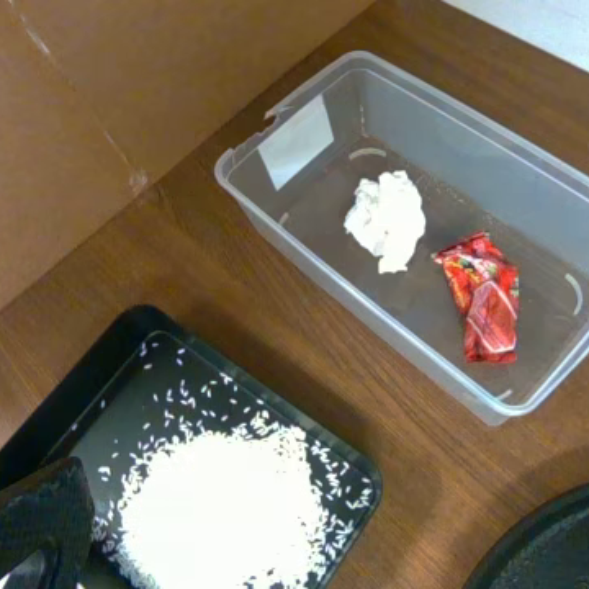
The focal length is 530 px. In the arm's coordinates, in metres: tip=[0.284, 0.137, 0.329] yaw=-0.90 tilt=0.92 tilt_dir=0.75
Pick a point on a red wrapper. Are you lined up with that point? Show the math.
Red wrapper: at (480, 272)
Going straight down, the gripper lands at: (399, 542)
Offset right in the picture ≈ 0.073 m
Offset up in the picture ≈ 0.203 m
Picture right, in the arm's axes = (cos(yaw), sin(yaw)) = (cos(-0.90), sin(-0.90)) = (0.622, -0.783)
Picture up, in the arm's axes = (-sin(yaw), cos(yaw)) = (0.783, 0.622)
Move = offset right × picture right + offset up × picture up = 0.073 × (0.622, -0.783) + 0.203 × (0.783, 0.622) = (0.204, 0.069) m
New position = tip + move = (0.284, 0.137) + (0.204, 0.069) = (0.488, 0.206) m
Distance to move = √(0.204² + 0.069²) = 0.215 m
Lined up (within 0.02 m)? 0.215 ≥ 0.02, so no
